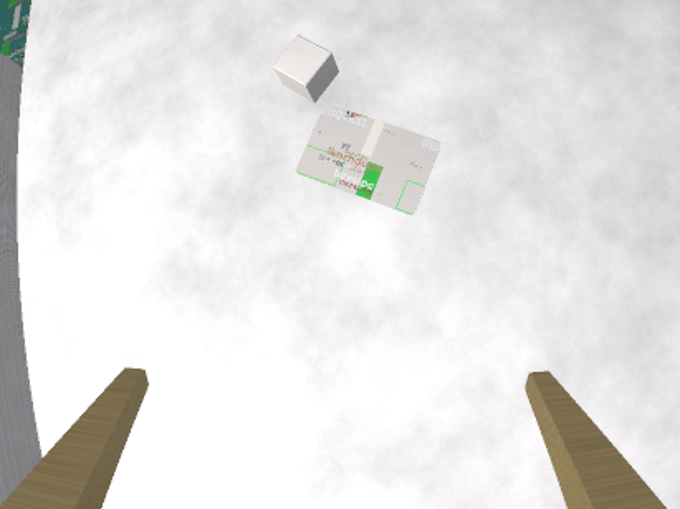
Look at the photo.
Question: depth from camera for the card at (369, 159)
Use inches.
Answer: 13.2 inches.

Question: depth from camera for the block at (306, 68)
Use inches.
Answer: 12.6 inches.

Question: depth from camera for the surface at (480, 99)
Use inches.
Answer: 12.9 inches.

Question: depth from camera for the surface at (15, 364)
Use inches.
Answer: 22.5 inches.

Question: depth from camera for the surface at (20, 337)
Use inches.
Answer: 23.3 inches.

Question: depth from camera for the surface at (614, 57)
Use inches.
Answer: 12.4 inches.

